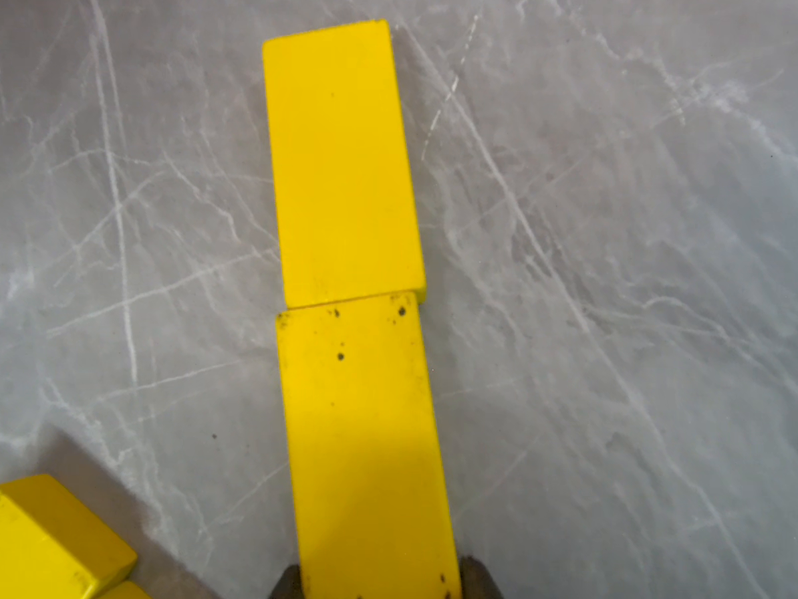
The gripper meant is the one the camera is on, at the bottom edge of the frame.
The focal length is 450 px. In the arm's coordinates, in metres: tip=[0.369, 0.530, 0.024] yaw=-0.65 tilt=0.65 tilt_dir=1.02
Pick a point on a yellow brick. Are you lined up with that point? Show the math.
Yellow brick: at (363, 453)
Going straight down, the gripper lands at: (388, 588)
Error right in the image ≈ -0.005 m
Error up in the image ≈ 0.026 m
Image right, in the arm's axes = (cos(yaw), sin(yaw)) = (cos(-0.65), sin(-0.65)) = (0.796, -0.605)
Image up, in the arm's axes = (-sin(yaw), cos(yaw)) = (0.605, 0.796)
Move = error right × image right + error up × image up = -0.005 × (0.796, -0.605) + 0.026 × (0.605, 0.796) = (0.012, 0.024) m
Target = tip + move = (0.369, 0.530) + (0.012, 0.024) = (0.381, 0.554) m
Length of the move = √(0.012² + 0.024²) = 0.027 m
Lined up (within 0.02 m)? 0.027 ≥ 0.02, so no
